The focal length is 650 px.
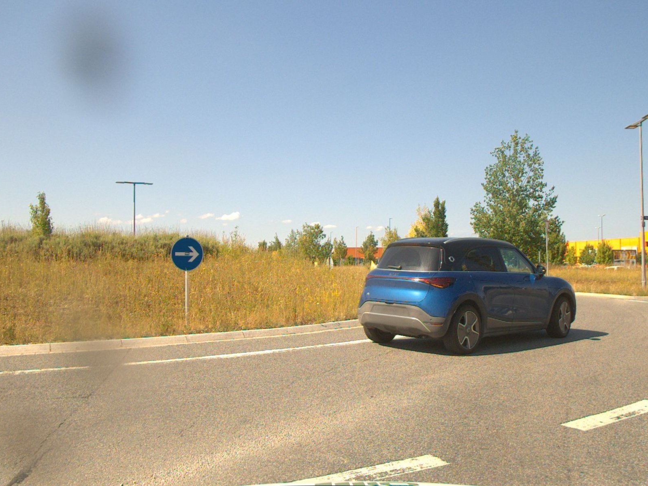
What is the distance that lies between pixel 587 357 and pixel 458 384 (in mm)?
2660

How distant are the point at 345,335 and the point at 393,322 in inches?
84.4

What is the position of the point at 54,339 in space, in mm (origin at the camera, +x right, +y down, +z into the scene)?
(-4155, 1426, 10143)

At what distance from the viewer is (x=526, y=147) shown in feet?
169

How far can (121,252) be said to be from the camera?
674 inches

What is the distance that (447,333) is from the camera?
8985 mm

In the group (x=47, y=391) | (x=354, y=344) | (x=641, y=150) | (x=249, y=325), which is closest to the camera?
(x=47, y=391)

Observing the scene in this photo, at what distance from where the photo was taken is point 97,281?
572 inches

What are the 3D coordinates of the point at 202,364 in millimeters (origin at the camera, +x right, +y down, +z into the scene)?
(-1574, 1499, 8511)

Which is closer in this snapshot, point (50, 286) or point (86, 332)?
point (86, 332)

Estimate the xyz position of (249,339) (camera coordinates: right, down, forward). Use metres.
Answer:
(-1.23, 1.51, 10.80)

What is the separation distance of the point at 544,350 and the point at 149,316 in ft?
22.0

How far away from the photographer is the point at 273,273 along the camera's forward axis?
16624 mm

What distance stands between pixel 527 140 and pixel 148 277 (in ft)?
136

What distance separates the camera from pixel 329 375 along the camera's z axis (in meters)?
7.66

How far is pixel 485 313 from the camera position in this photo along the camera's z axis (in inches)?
373

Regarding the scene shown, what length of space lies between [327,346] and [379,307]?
1233 millimetres

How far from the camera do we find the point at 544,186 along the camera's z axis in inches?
1976

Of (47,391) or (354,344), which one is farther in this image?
(354,344)

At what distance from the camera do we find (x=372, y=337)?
10.2 m

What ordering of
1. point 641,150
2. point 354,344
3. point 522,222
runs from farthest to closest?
point 522,222, point 641,150, point 354,344

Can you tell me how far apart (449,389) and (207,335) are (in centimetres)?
487

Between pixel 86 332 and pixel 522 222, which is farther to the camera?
pixel 522 222
